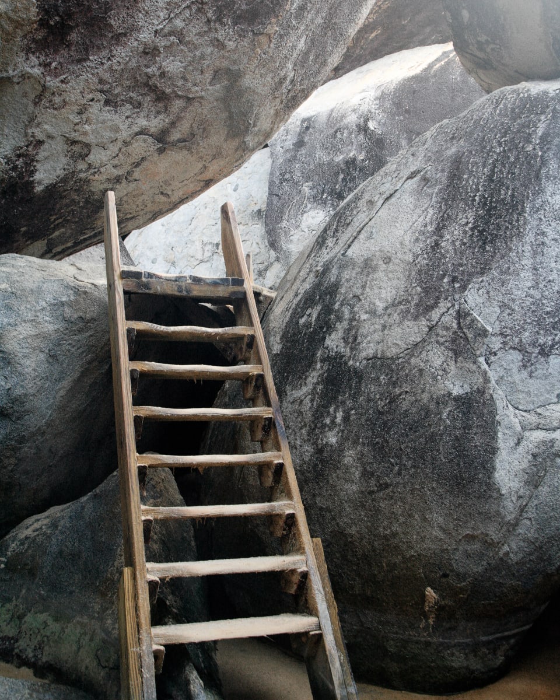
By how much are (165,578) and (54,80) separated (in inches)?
92.6

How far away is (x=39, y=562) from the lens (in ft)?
9.69

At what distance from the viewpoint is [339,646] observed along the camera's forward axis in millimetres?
2123

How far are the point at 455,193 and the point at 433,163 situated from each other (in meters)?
0.31

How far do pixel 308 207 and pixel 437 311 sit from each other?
4.67 meters

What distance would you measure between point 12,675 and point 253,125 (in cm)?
311

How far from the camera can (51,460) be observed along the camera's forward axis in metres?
3.41

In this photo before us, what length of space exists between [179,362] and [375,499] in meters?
2.13

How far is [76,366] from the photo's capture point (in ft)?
11.4

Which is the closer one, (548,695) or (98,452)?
(548,695)

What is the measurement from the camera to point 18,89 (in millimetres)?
2982

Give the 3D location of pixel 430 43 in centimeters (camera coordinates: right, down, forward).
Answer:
(187, -380, 780)

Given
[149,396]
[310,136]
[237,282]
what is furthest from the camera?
[310,136]

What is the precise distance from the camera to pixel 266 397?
110 inches

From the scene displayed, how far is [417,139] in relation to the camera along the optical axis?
3.50 metres

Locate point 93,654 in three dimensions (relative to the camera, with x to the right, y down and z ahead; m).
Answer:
(-0.77, 1.26, 2.61)

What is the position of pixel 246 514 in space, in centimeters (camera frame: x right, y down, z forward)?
(-12, 61, 235)

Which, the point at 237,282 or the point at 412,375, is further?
the point at 237,282

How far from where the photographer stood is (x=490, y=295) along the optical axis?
2609mm

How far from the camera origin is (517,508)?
93.9 inches

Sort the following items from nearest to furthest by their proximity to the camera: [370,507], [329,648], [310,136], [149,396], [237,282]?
[329,648]
[370,507]
[237,282]
[149,396]
[310,136]

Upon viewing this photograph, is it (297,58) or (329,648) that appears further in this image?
(297,58)

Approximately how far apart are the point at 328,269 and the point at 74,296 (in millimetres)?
1447
